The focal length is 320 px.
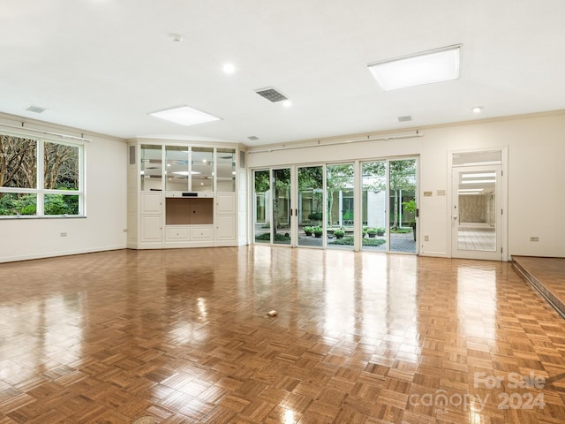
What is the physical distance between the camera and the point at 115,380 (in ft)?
6.42

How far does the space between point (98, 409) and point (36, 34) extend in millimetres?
3887

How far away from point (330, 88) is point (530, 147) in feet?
14.3

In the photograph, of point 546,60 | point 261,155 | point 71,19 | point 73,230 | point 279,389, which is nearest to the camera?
point 279,389

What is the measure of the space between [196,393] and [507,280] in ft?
15.9

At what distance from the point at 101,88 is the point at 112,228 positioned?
175 inches

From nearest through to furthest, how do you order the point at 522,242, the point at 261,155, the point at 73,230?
the point at 522,242 → the point at 73,230 → the point at 261,155

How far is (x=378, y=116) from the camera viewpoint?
6.56 metres

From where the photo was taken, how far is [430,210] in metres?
7.29

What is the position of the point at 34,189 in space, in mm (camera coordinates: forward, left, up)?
(6945, 5364, 488)

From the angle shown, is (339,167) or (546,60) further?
(339,167)

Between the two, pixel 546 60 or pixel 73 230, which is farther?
pixel 73 230

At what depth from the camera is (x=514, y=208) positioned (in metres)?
6.49

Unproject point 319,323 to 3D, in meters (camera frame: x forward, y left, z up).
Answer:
(2.94, -0.34, -1.02)

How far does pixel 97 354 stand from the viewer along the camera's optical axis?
7.56 ft

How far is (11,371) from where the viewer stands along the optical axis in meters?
2.06

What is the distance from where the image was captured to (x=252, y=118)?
6.83 metres

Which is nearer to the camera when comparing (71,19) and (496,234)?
(71,19)

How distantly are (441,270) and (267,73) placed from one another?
14.2 feet

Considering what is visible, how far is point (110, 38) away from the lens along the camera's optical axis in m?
3.56

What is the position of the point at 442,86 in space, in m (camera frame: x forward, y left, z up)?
(4.97, -2.48, 1.95)

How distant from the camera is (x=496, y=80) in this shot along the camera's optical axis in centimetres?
474

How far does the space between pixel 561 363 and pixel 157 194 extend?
848 centimetres
